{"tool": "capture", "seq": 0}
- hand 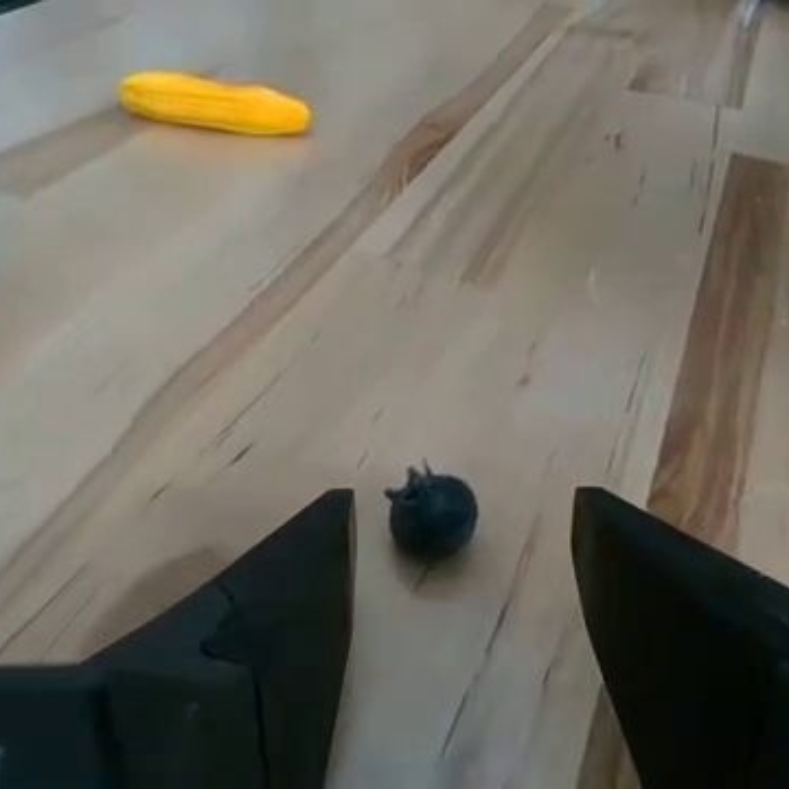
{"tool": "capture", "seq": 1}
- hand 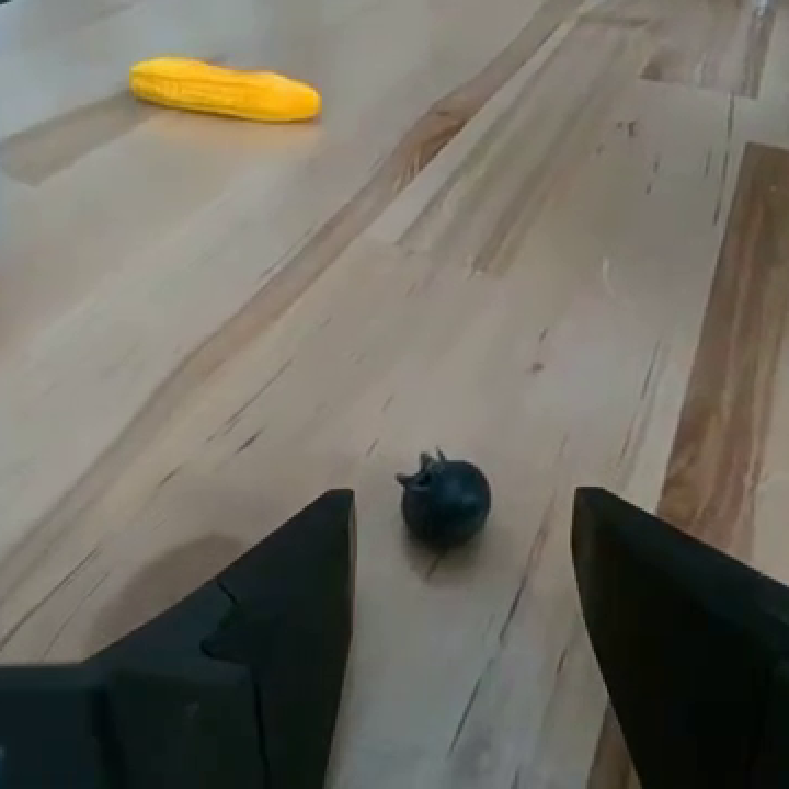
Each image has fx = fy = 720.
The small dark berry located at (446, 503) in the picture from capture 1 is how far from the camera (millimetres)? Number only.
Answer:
114
